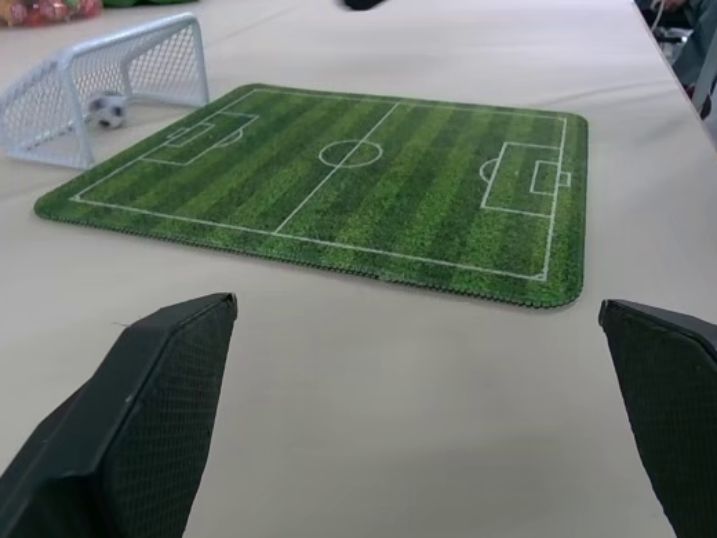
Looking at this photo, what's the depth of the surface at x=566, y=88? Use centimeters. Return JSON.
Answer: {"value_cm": 37.8}
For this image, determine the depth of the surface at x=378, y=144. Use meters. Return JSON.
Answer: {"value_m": 0.297}
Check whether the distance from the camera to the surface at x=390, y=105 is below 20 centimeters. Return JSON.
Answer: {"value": false}
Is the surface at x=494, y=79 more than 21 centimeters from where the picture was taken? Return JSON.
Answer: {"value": true}
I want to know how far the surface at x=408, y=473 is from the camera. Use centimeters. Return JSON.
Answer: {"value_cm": 12.8}
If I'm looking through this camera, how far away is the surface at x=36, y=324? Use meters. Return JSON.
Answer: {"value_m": 0.182}
